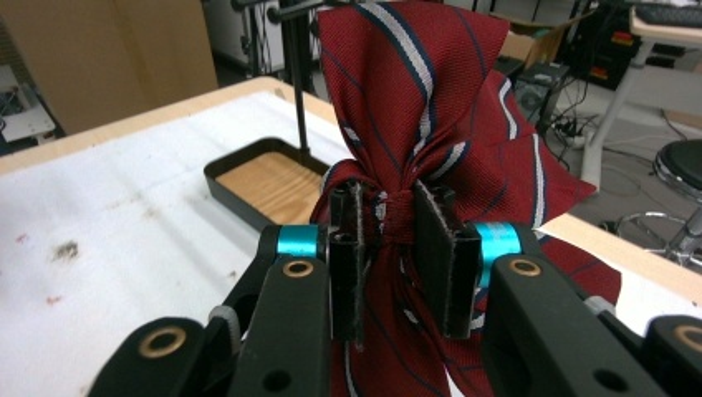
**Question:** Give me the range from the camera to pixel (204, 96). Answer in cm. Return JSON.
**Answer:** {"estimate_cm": 61.0}

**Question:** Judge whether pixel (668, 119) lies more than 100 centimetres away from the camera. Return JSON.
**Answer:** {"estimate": true}

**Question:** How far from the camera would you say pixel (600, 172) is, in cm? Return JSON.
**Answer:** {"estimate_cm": 156.9}

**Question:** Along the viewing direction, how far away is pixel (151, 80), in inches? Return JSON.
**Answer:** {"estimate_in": 68.1}

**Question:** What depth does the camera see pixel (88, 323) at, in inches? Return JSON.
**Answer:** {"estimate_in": 10.5}

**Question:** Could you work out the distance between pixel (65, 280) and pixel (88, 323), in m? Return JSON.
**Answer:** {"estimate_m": 0.056}

